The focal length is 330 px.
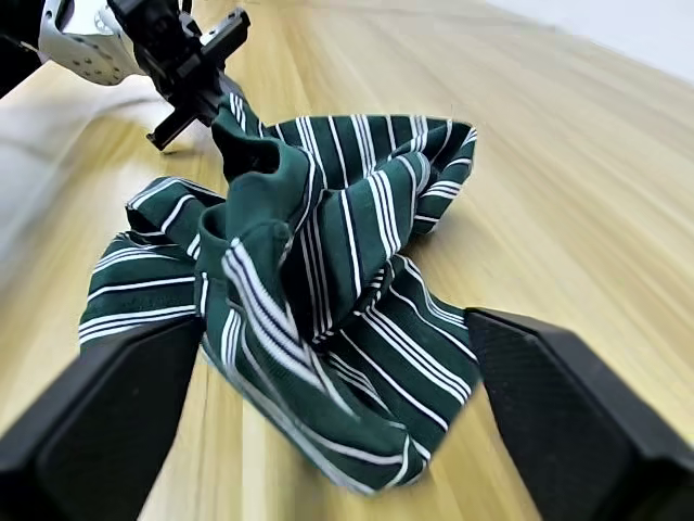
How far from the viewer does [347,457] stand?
0.11 m

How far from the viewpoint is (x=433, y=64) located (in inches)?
18.93

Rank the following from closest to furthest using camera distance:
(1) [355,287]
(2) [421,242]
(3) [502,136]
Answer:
(1) [355,287] → (2) [421,242] → (3) [502,136]

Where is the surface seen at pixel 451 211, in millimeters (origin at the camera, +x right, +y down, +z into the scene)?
(79, -49, 238)

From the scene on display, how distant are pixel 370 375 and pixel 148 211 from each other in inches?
5.94

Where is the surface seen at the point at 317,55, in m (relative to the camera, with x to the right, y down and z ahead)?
(-0.037, -0.326, 0.483)

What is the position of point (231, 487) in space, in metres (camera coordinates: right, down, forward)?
(-0.042, 0.080, 0.126)

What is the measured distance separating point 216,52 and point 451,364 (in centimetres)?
30.6

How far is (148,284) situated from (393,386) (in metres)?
0.14

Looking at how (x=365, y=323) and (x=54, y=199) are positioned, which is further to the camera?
(x=54, y=199)

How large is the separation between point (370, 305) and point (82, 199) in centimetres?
25.5

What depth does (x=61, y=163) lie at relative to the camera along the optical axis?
29.8 cm

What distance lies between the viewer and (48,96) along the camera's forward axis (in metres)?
0.41

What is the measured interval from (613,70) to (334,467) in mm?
658

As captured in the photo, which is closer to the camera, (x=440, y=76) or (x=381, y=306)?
(x=381, y=306)

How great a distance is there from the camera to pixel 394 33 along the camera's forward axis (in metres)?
0.60

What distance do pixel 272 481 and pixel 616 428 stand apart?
11.9cm

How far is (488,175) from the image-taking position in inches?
10.83

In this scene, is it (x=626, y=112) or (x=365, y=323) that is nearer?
(x=365, y=323)

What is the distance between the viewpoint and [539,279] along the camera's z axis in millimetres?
194

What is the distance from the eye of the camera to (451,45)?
1.797 ft

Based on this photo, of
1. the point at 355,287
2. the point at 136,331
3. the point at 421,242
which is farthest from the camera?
the point at 421,242

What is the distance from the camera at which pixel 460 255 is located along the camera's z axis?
0.21 metres
